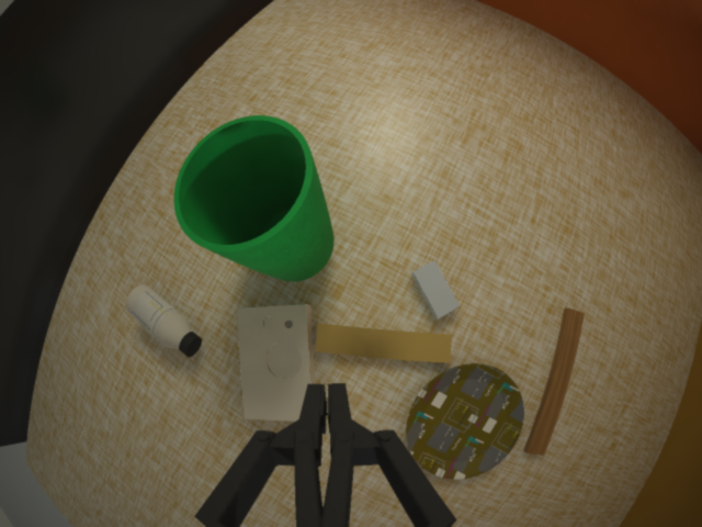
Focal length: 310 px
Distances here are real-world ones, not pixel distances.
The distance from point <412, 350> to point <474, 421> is 120 mm.
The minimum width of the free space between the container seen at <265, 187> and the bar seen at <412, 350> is 54 mm.
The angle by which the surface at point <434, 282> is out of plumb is 90 degrees.
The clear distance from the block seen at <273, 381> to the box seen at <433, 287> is 124 mm.
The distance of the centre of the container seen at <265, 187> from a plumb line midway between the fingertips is 154 mm.
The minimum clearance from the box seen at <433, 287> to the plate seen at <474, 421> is 58 mm.
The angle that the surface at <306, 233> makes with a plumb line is 1 degree.
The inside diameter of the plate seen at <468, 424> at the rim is 144 mm.
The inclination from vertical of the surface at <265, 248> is 0 degrees.
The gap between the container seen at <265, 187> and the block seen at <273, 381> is 28 mm.
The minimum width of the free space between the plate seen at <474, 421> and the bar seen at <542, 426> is 24 mm.
